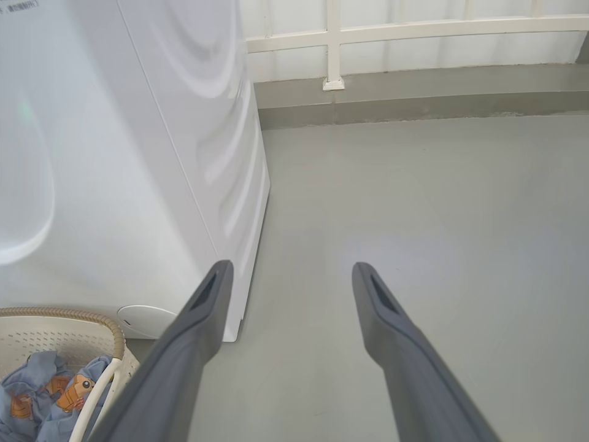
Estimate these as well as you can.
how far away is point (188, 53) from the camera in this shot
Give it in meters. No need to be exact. 0.27
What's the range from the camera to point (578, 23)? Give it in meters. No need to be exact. 0.71
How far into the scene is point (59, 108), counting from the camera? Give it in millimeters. 182
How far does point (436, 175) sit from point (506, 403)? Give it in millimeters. 413
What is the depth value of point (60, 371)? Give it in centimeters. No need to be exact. 35
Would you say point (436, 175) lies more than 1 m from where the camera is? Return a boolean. false
